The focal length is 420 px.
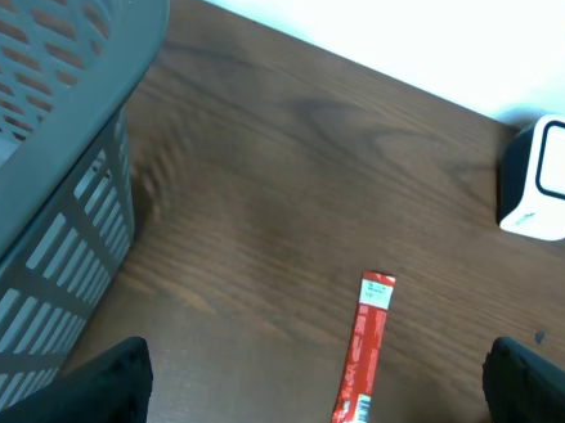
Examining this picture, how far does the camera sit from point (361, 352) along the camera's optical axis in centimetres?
39.8

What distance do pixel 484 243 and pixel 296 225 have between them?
8.75 inches

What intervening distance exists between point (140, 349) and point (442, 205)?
0.44 meters

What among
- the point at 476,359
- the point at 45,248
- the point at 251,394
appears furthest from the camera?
the point at 476,359

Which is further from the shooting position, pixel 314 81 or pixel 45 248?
pixel 314 81

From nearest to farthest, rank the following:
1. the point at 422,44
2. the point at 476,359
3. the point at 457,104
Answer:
the point at 476,359 → the point at 422,44 → the point at 457,104

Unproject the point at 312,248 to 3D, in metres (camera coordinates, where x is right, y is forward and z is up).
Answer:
(0.031, 0.432, -0.039)

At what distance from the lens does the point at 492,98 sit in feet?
1.68

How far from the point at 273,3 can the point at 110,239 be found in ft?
1.13

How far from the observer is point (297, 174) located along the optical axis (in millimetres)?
461

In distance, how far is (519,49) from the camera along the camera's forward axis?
1.447ft

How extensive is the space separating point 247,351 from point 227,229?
0.12 metres

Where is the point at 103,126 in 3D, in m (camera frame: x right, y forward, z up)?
(-0.060, 0.146, 0.029)

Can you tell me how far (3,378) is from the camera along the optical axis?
251mm

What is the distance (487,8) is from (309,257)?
31.8cm

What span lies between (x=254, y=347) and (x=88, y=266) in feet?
0.54

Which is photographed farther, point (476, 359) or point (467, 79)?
point (467, 79)

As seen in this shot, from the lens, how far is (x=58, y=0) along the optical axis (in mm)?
223

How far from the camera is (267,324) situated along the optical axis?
15.69 inches

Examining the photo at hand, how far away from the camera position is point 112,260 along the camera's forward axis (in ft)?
1.17

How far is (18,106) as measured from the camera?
329mm

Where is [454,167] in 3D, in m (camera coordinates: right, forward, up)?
(0.213, 0.498, 0.054)

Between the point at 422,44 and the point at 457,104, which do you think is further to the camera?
the point at 457,104
